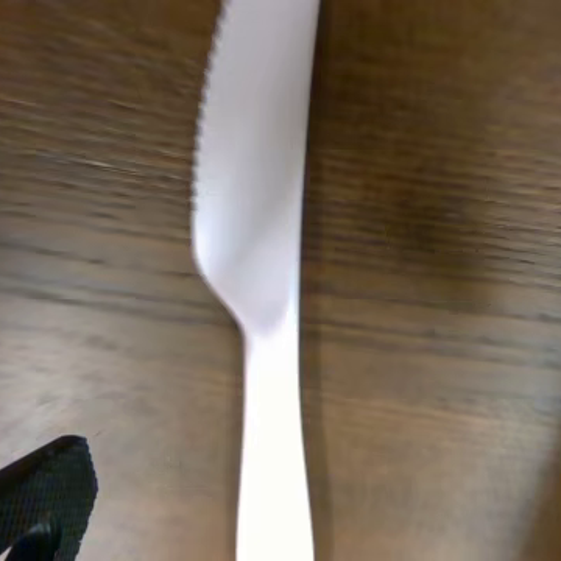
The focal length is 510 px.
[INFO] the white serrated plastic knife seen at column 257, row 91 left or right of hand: Left
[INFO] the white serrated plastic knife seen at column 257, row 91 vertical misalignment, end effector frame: Up: 2.5 in
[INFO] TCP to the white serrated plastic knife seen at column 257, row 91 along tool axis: 1.2 in
